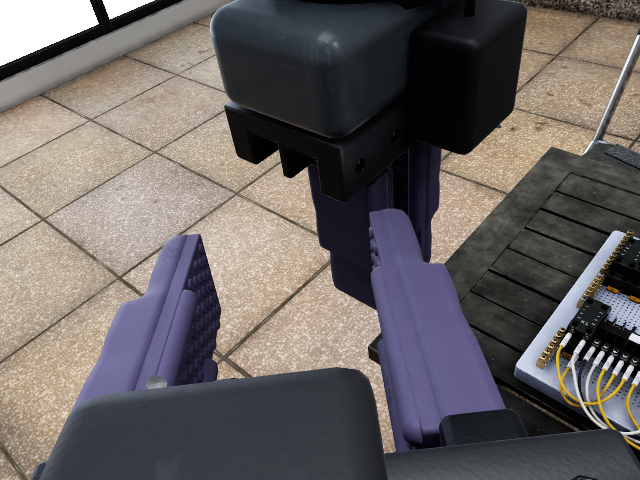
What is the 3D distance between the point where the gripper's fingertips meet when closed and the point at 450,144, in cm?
5.9

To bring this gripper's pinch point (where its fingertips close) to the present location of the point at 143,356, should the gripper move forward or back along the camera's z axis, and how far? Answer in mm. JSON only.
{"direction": "back", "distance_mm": 49}

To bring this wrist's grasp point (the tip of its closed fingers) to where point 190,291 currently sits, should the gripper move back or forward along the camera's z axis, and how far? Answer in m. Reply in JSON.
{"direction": "back", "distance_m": 0.029}

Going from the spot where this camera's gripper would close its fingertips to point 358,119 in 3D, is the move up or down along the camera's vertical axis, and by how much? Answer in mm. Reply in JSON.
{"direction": "up", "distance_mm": 40}

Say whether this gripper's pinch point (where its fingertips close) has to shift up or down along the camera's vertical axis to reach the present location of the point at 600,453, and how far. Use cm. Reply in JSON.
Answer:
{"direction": "down", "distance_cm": 2.0}

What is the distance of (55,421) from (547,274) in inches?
37.62

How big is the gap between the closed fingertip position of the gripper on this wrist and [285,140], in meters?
0.04

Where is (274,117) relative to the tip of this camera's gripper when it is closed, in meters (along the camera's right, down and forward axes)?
(-0.005, -0.043, 0.003)

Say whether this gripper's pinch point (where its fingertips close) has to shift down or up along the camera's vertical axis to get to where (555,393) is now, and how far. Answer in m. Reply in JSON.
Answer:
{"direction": "down", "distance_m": 0.134}

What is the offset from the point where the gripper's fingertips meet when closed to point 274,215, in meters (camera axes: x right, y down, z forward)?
(-0.114, -0.073, 1.305)

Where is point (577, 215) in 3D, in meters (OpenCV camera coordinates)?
(0.323, -0.031, 0.682)

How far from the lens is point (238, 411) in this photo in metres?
0.05

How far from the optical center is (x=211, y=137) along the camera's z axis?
70.87 inches

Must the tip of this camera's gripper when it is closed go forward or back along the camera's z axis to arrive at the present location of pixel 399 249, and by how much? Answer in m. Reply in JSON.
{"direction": "back", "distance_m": 0.027}

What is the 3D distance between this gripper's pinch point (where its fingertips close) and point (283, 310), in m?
1.07

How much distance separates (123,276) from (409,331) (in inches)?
53.15

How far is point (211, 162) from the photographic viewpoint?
5.543 ft

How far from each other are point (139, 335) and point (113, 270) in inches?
53.25

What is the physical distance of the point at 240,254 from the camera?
136.5 cm

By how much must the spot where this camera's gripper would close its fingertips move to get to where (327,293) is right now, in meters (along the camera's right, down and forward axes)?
(0.025, 0.115, 1.078)
